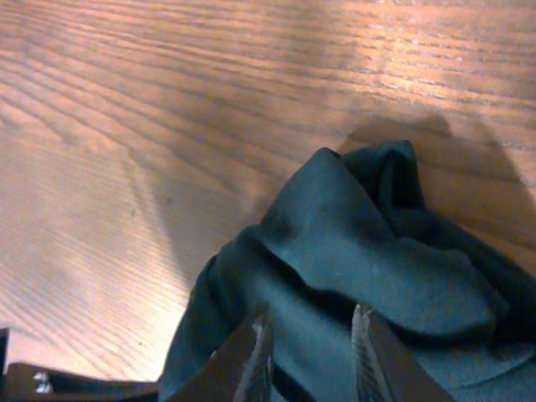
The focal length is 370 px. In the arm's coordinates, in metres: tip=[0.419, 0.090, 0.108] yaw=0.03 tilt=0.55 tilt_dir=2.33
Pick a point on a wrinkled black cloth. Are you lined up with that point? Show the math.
Wrinkled black cloth: at (348, 244)
Spot straight below the gripper: (365, 282)
Gap right in the picture ≈ -0.009 m
Gap up in the picture ≈ 0.014 m
Picture right, in the arm's axes = (cos(yaw), sin(yaw)) = (cos(0.03), sin(0.03)) = (1.000, 0.030)
Picture up, in the arm's axes = (-sin(yaw), cos(yaw)) = (-0.030, 1.000)
Move = gap right × picture right + gap up × picture up = -0.009 × (1.000, 0.030) + 0.014 × (-0.030, 1.000) = (-0.009, 0.014) m
New position = tip + move = (0.419, 0.090) + (-0.009, 0.014) = (0.410, 0.104) m
Distance to move = √((-0.009)² + 0.014²) = 0.017 m
Lined up (within 0.02 m)? 0.017 < 0.02, so yes
